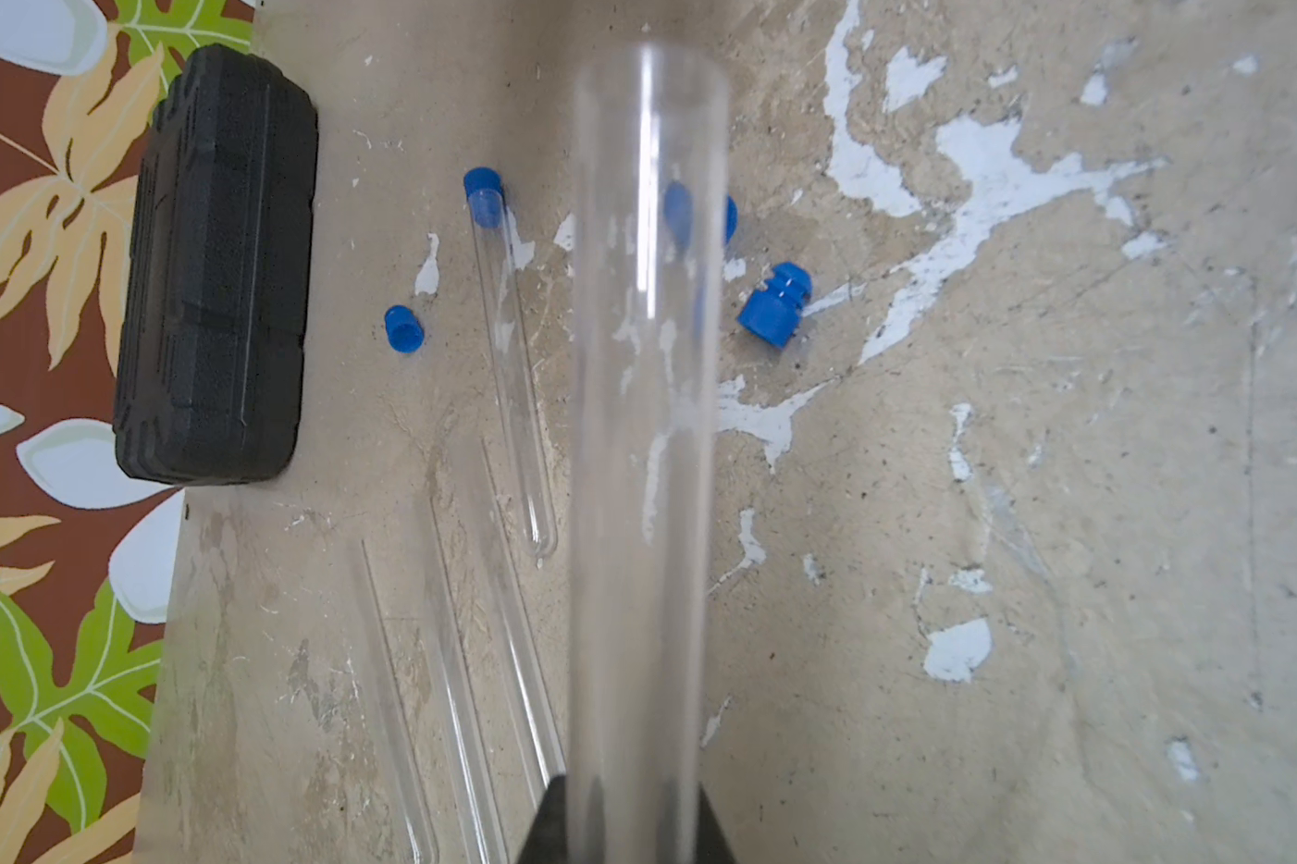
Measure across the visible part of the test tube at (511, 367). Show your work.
Actual size: about 15.9 cm
Edge pixels: (482, 168), (540, 558)
Size in the image = sqrt((540 - 482)^2 + (558 - 168)^2) = 394 px
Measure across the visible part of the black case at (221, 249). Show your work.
Actual size: about 24.3 cm
Edge pixels: (200, 483), (239, 52)
Size in the image = sqrt((239 - 200)^2 + (483 - 52)^2) = 433 px
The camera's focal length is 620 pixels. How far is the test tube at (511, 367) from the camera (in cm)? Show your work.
Depth = focal length * actual size / size in the image = 620 * 15.9 / 394 = 25.0 cm
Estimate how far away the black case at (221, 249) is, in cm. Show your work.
Depth = focal length * actual size / size in the image = 620 * 24.3 / 433 = 34.8 cm
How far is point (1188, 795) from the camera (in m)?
0.122
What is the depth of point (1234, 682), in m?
0.119
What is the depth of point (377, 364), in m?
0.336
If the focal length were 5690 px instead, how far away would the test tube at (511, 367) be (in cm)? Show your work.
Depth = focal length * actual size / size in the image = 5690 * 15.9 / 394 = 229.6 cm
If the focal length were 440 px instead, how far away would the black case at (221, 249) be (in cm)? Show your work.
Depth = focal length * actual size / size in the image = 440 * 24.3 / 433 = 24.7 cm
